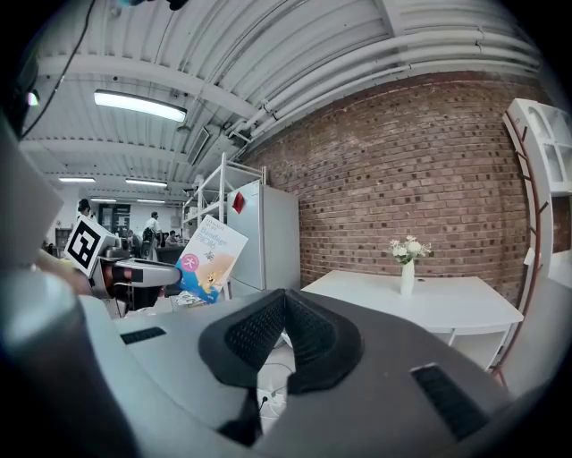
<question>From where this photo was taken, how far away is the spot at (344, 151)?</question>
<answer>Approximately 1.152 metres.</answer>
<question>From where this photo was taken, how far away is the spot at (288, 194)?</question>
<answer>Approximately 1.291 metres.</answer>
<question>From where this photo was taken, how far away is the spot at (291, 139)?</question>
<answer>Approximately 1.600 metres.</answer>
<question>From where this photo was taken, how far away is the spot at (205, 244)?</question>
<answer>Approximately 0.204 metres.</answer>
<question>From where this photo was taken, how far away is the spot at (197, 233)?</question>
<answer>Approximately 0.203 metres.</answer>
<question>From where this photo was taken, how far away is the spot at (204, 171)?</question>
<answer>Approximately 3.106 metres.</answer>
